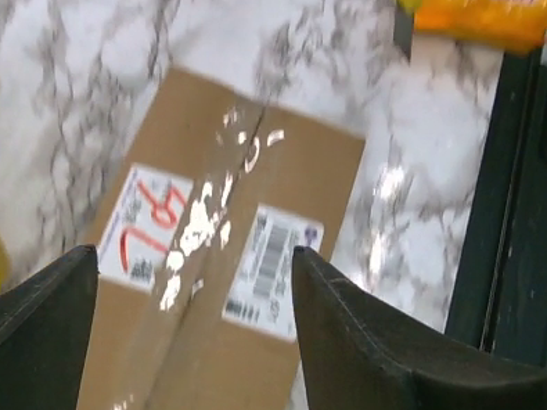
in the picture how much farther away pixel (87,223) is than pixel (240,212)
Use cm.
7.6 cm
in the picture how much farther away pixel (472,143) is than pixel (244,345)
Use cm.
19.2 cm
in the picture how much farther away pixel (500,97) is than pixel (226,87)
Use cm.
15.7 cm
From this vantage point, how far off is pixel (118,405)? Use cm.
29.1 cm
what is distance between pixel (240,212) and pixel (472,143)
Use cm.
26.6 cm
